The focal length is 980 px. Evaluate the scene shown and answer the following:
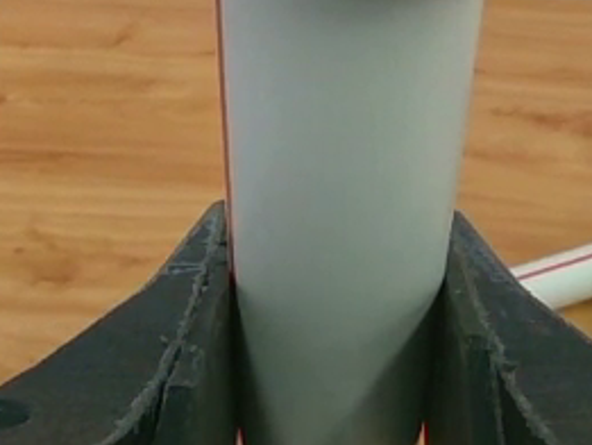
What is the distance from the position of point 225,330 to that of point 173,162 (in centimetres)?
45.9

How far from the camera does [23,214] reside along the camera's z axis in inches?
21.03

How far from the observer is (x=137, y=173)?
0.555 metres

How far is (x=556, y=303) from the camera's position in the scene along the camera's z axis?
18.70 inches

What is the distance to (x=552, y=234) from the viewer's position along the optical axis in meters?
0.525

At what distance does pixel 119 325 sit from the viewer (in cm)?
10.0

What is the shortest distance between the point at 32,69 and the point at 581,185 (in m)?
0.339

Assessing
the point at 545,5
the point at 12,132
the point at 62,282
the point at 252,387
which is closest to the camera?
the point at 252,387

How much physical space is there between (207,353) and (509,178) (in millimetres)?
477

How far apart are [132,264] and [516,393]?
440mm

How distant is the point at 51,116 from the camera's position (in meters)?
0.586

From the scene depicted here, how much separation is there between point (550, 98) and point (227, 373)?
0.520m

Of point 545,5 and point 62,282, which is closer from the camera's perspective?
point 62,282

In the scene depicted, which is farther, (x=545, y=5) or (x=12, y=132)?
(x=545, y=5)

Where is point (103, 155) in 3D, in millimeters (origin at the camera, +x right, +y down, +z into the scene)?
(-109, -39, 564)

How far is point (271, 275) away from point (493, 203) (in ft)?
1.479

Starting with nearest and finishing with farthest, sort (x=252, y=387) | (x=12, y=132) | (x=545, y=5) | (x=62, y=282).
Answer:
1. (x=252, y=387)
2. (x=62, y=282)
3. (x=12, y=132)
4. (x=545, y=5)

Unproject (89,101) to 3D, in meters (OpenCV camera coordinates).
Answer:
(-0.124, -0.074, 0.594)

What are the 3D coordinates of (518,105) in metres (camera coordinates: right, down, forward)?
(0.136, -0.072, 0.593)

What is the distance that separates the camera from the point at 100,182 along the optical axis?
1.803ft

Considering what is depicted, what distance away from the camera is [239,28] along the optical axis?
0.080 meters

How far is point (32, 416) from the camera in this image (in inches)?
3.00
